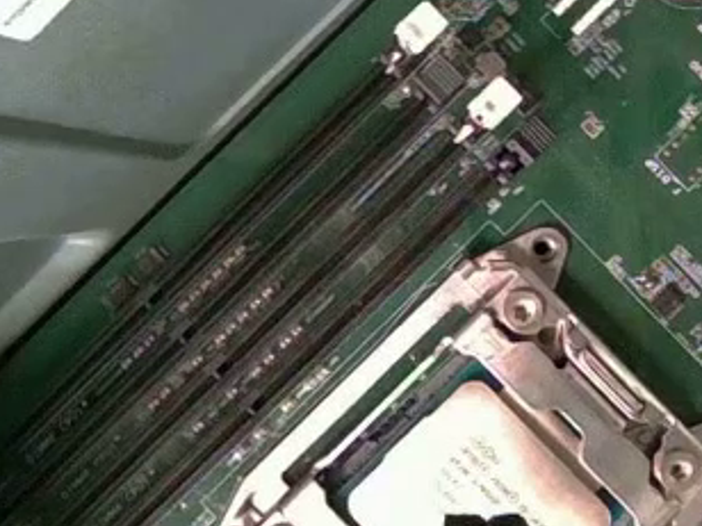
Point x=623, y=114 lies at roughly 186 millimetres from the camera.
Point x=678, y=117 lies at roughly 185 millimetres from the camera.
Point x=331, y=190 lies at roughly 188 millimetres from the camera.
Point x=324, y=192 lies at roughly 188 millimetres from the camera.
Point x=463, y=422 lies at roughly 184 millimetres from the camera.
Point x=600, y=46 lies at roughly 185 millimetres from the camera.
